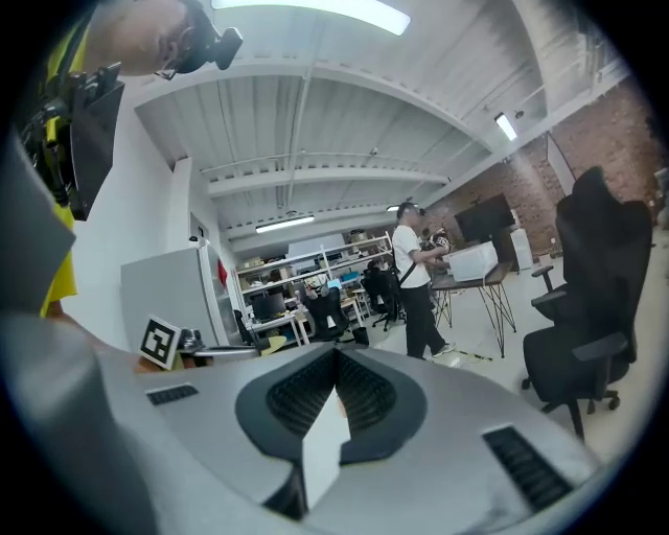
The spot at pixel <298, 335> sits 2.73 meters from the camera.
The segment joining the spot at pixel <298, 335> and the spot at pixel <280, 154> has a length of 2.96 meters.
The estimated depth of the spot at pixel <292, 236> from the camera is 4.05 meters.
